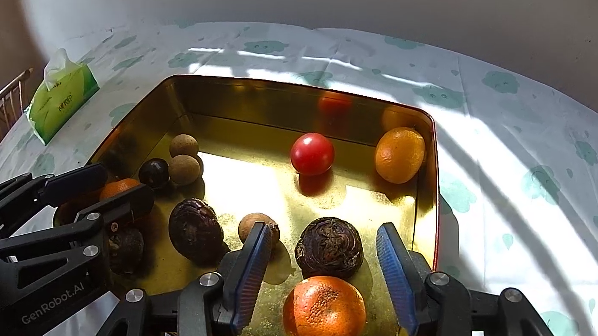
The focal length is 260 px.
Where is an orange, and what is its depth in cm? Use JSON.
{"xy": [323, 313], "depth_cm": 10.6}
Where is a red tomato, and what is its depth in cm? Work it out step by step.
Pixel: (311, 155)
Endpoints: (290, 154), (334, 154)
Apparent span = 334 − 290 = 44 px
Actual span ≈ 3.1 cm
Depth = focal length × actual span ÷ apparent span = 260 × 3.1 ÷ 44 = 18.3 cm
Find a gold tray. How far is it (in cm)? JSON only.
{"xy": [244, 124], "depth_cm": 23.2}
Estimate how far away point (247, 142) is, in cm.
21.8
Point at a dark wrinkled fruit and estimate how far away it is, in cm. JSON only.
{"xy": [328, 248], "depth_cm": 13.4}
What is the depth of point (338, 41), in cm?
34.5
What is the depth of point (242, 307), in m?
0.07
